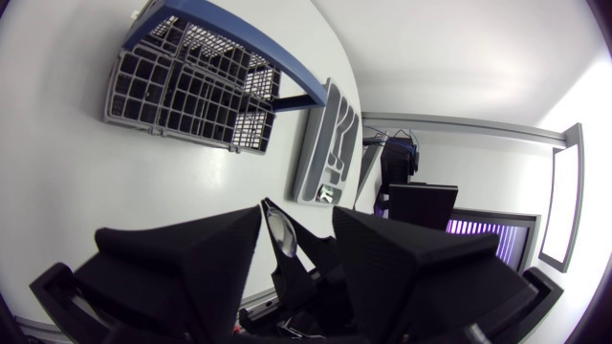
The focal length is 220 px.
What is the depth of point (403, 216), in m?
1.327
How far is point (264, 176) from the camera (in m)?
0.481
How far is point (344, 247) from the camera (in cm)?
8.8
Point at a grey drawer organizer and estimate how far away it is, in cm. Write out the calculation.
Location: (332, 127)
Opposite edges: (313, 205), (341, 92)
Size in pixels = sqrt((341 - 313)**2 + (205 - 92)**2) = 116 px
Real size ~ 35.2 cm
Depth = focal length * real size / size in pixels = 220 * 35.2 / 116 = 66.8 cm
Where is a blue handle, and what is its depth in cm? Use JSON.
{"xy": [198, 10], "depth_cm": 10.4}
